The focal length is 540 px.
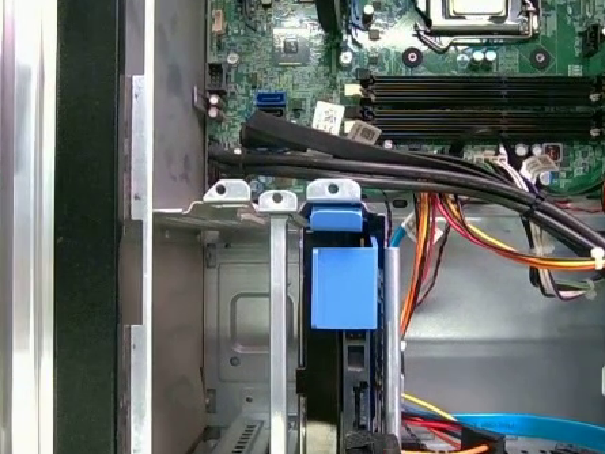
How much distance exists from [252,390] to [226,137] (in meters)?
0.152

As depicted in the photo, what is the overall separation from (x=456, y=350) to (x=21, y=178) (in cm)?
29.2

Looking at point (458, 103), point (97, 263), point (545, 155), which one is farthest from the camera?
point (458, 103)

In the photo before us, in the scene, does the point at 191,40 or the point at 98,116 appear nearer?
the point at 98,116

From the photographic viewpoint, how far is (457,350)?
12.64 inches

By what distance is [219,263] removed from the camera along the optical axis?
33.2 centimetres

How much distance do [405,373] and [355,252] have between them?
0.177 meters

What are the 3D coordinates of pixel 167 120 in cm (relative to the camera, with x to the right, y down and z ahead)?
(-6.5, -5.2, 26.8)

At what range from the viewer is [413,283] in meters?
0.257

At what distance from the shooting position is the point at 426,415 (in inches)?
8.39

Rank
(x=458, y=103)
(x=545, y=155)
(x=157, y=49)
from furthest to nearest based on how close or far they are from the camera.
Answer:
(x=458, y=103), (x=545, y=155), (x=157, y=49)

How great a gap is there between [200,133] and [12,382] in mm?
198

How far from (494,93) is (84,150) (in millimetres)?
230

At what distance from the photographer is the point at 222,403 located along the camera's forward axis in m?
0.326

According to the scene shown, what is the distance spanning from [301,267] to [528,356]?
20.7cm

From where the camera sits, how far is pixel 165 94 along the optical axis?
0.263m

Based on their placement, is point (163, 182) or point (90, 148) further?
point (163, 182)

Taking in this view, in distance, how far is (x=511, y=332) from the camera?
1.048ft

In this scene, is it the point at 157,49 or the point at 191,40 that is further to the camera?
the point at 191,40

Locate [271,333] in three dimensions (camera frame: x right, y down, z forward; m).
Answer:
(-0.010, 0.035, 0.177)

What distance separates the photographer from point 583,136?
301 millimetres

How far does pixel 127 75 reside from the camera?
169 mm

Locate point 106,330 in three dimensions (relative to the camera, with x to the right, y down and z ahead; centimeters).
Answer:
(-5.7, 3.1, 16.0)
